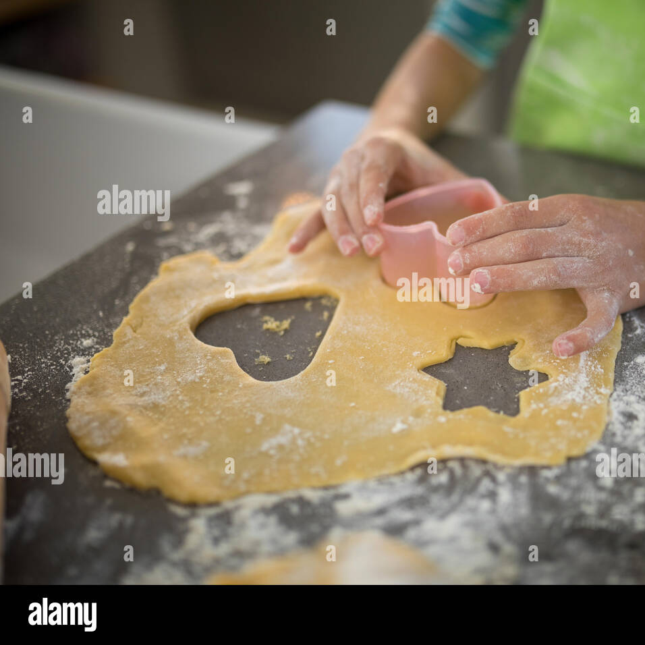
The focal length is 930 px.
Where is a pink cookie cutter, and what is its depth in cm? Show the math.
Location: (428, 234)
Opposite edges: (409, 283), (459, 179)
Size in the image = sqrt((459 - 409)^2 + (283 - 179)^2) = 115 px
Physical size ≈ 6.9 cm
Depth = focal length * physical size / size in the image = 930 * 6.9 / 115 = 55.8 cm
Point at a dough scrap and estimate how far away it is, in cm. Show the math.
Location: (309, 409)
Opposite edges: (72, 391), (611, 370)
Size in the image = sqrt((611 - 72)^2 + (391 - 370)^2) = 539 px
Physical size ≈ 28.6 cm
Depth = focal length * physical size / size in the image = 930 * 28.6 / 539 = 49.3 cm
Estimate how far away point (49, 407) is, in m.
0.489
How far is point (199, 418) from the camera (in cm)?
48.0
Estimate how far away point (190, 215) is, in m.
0.655
